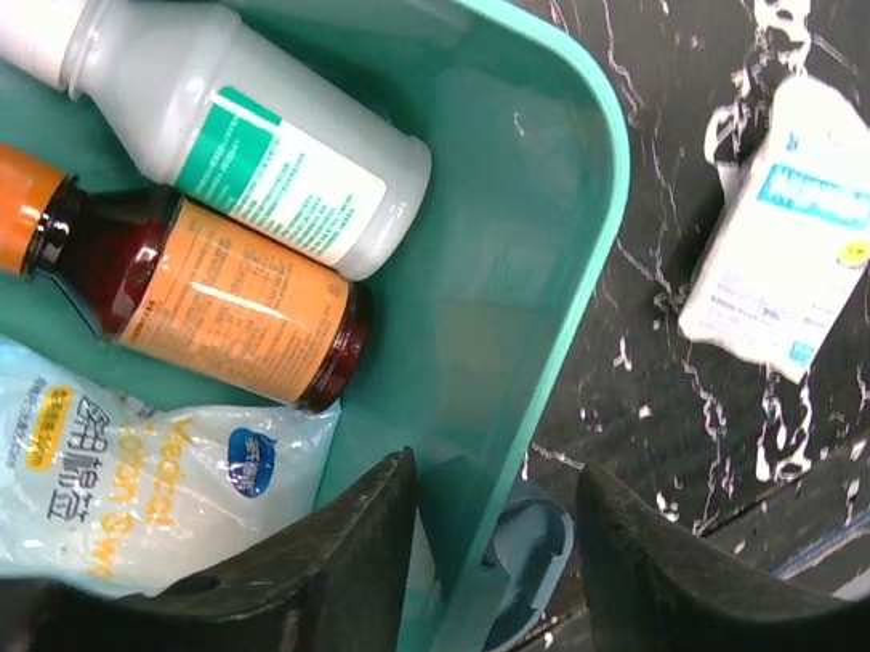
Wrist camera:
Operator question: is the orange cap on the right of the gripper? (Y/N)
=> N.
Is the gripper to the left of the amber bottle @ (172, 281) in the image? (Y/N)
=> N.
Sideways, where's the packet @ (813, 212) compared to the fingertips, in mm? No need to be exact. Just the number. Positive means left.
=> -132
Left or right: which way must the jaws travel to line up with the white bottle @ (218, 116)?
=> left
